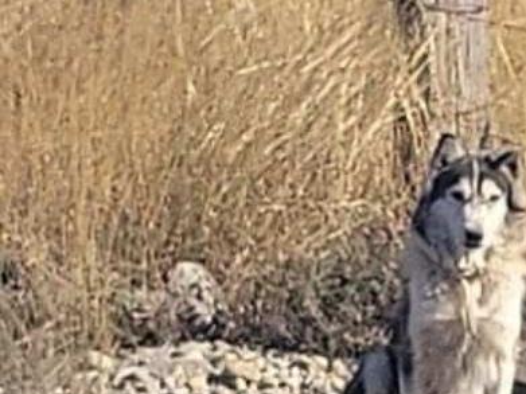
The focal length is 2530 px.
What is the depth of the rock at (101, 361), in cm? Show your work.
Edges: (87, 354), (115, 367)
True size ~ 12.0 cm
Size in pixels = sqrt((115 - 87)**2 + (367 - 354)**2) = 31 px
Depth = focal length * true size / size in pixels = 2530 * 12.0 / 31 = 979.4 cm
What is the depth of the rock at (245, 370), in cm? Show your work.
Edges: (223, 363), (262, 374)
True size ~ 15.8 cm
Size in pixels = sqrt((262 - 223)**2 + (374 - 363)**2) = 41 px
Depth = focal length * true size / size in pixels = 2530 * 15.8 / 41 = 975.0 cm
